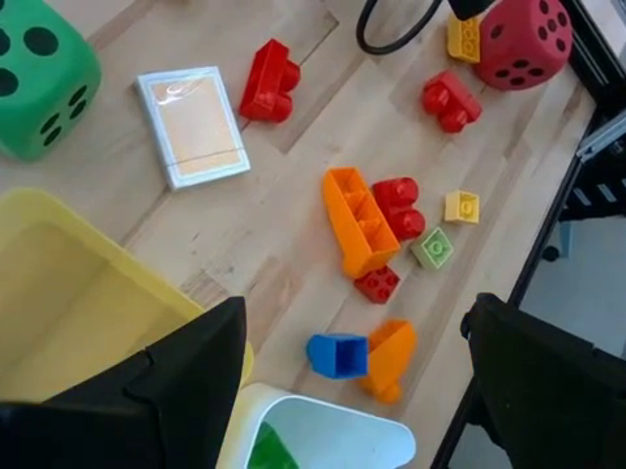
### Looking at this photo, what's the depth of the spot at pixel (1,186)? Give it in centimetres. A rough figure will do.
29

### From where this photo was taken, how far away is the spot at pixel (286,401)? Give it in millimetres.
345

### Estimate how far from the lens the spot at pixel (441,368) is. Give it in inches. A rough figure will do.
18

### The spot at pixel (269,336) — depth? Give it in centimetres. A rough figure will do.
37

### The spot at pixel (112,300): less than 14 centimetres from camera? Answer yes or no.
No.

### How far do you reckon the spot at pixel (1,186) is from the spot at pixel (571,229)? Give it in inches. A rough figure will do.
85

